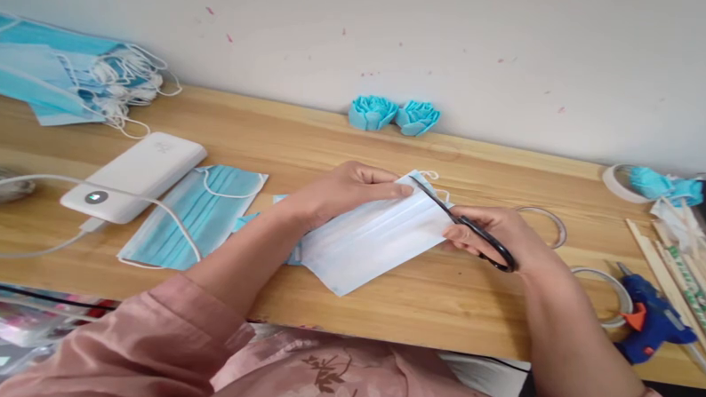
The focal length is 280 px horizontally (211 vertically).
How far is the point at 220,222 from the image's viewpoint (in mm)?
332

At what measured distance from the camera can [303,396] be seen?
175 millimetres

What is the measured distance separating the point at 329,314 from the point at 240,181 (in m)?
0.24

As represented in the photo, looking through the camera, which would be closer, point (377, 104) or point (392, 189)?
point (392, 189)

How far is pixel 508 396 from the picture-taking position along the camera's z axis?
0.39 meters

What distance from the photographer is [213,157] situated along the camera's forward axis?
0.39 metres

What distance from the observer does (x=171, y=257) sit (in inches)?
12.22

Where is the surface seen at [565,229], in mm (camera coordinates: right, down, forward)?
(290, 55, 356)

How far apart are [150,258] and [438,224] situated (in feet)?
1.00

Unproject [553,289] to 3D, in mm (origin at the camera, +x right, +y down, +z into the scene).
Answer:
(181, 108, 231)

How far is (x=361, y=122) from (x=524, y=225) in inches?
11.56

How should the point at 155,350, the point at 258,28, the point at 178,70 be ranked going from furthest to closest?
1. the point at 178,70
2. the point at 258,28
3. the point at 155,350

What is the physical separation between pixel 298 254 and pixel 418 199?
14.9 cm

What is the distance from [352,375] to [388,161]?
326mm

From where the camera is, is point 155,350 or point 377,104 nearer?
point 155,350

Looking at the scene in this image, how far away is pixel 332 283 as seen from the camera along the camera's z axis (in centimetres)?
29.1

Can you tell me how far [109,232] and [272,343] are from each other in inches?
11.58

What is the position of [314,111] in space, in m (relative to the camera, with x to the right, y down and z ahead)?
(-0.056, -0.174, 0.447)

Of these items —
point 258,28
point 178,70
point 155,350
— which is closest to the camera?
point 155,350

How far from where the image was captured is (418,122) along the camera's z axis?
1.327 ft

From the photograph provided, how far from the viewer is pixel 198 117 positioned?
42.5cm

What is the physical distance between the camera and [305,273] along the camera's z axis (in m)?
0.30
